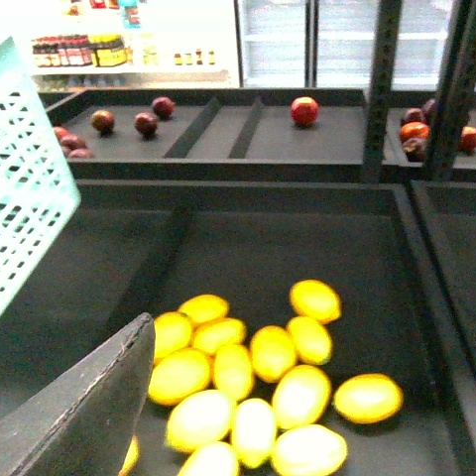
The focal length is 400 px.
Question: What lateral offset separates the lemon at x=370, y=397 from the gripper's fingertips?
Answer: 9.8 cm right

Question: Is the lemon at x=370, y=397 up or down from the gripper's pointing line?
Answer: down

